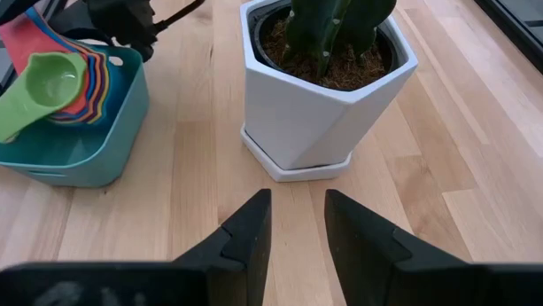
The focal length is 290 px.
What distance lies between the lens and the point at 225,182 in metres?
0.300

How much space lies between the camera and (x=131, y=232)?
26.8 cm

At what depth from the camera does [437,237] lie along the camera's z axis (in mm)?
278

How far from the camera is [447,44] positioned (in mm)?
444

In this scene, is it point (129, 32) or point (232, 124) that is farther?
point (232, 124)

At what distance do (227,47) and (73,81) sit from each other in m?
0.216

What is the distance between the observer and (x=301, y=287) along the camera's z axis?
24.9cm

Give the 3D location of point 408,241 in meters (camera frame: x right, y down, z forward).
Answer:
(0.032, 0.020, 0.066)

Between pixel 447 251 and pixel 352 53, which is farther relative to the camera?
pixel 447 251

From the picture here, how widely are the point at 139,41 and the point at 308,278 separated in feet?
0.923

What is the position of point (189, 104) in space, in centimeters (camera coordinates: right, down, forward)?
(-10.2, -6.1, 35.6)

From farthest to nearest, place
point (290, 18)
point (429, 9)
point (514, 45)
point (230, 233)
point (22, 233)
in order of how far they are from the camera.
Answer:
point (429, 9), point (514, 45), point (22, 233), point (290, 18), point (230, 233)

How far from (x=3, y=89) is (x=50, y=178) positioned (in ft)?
0.648

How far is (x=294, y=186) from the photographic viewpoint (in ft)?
0.989

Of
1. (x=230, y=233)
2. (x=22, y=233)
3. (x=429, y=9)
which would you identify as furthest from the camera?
(x=429, y=9)

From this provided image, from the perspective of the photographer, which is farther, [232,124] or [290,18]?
[232,124]

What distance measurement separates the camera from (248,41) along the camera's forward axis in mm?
207

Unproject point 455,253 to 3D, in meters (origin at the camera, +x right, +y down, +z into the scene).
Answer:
(0.176, 0.096, 0.270)

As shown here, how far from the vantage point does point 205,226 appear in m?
0.274

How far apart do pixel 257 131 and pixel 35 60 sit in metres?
0.203

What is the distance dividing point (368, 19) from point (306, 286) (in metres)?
0.218

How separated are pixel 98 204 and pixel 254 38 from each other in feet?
0.715

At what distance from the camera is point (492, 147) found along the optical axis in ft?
1.112
